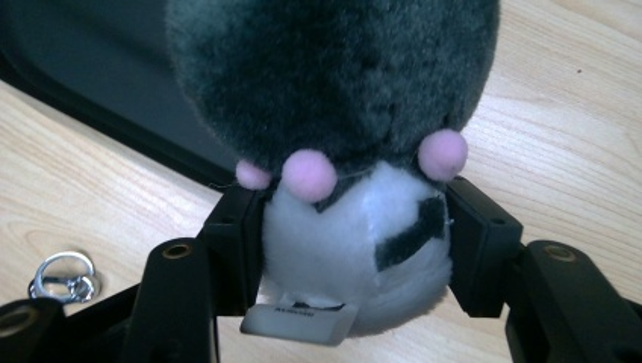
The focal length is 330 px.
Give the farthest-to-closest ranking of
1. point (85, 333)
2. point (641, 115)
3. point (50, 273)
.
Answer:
point (50, 273) → point (641, 115) → point (85, 333)

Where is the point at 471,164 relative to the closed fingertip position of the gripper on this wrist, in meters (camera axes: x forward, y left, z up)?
(0.087, -0.083, 0.017)

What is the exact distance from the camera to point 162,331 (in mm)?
49

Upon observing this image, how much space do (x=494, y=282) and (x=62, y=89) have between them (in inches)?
10.77

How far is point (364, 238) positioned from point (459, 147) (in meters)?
0.030

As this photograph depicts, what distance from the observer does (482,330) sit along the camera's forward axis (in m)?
0.196

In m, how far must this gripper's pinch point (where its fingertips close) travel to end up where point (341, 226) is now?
0.038

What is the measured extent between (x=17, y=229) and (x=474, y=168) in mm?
305

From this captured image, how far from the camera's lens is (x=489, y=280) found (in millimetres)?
74

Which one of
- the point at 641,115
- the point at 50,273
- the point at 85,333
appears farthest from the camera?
the point at 50,273

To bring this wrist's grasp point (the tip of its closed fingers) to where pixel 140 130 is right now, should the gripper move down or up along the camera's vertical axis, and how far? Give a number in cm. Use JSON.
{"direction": "up", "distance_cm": 4.0}

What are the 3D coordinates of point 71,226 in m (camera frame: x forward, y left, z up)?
(0.221, 0.168, -0.030)

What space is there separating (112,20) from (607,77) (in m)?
0.313

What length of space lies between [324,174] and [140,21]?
0.706 feet

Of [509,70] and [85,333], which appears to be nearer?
[85,333]

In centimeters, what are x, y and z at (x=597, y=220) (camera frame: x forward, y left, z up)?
(19.2, -16.3, -2.3)

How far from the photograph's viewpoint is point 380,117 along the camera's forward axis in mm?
71

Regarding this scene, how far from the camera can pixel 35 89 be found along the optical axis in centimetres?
22.3

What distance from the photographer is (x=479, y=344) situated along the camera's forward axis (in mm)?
196

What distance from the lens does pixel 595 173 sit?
0.193 meters

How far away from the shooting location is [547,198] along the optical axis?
19.5 centimetres

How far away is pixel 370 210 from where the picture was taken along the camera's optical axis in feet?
0.242

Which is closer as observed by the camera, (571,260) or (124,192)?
(571,260)

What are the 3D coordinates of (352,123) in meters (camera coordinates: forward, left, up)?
(0.071, -0.007, 0.012)

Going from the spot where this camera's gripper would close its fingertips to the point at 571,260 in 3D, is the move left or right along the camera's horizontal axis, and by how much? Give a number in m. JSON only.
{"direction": "right", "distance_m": 0.041}

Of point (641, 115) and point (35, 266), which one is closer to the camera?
point (641, 115)

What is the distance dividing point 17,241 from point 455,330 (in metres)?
0.294
